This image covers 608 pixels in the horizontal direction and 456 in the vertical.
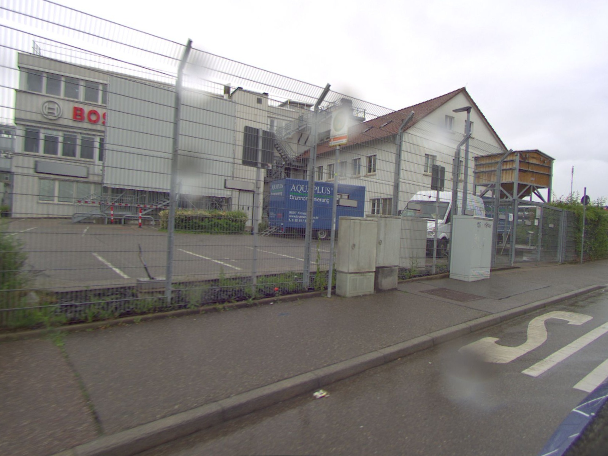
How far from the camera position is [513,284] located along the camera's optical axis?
29.8ft

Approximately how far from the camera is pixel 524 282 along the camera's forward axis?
31.0 feet

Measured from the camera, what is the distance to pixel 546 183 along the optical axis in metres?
20.4

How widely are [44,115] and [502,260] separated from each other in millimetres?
12092

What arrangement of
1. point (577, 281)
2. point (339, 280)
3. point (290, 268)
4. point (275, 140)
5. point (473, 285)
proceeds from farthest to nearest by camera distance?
point (577, 281) → point (473, 285) → point (290, 268) → point (339, 280) → point (275, 140)

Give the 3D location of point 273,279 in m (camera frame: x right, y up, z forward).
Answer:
(-0.55, -0.88, 6.66)

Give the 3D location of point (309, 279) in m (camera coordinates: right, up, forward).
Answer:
(0.10, -0.94, 7.24)

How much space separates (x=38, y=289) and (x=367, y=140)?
19.6 feet

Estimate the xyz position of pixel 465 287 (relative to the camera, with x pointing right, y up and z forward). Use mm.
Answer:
(3421, -1232, 8280)

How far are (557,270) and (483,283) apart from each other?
4946mm

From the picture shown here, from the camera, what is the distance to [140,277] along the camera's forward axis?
17.7 feet

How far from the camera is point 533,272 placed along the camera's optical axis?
11320 millimetres

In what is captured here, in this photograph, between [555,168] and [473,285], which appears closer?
[473,285]

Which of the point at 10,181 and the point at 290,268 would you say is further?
the point at 10,181

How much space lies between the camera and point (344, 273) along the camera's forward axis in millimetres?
6882

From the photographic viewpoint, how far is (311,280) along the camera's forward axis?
7.00m

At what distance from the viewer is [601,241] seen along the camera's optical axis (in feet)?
62.7

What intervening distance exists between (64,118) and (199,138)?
1.65m

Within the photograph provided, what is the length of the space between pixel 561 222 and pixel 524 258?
376 cm

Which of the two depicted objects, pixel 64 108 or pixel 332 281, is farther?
pixel 332 281

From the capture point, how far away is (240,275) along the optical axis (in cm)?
663

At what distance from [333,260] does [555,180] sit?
18926mm

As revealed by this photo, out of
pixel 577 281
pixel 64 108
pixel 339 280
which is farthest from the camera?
pixel 577 281
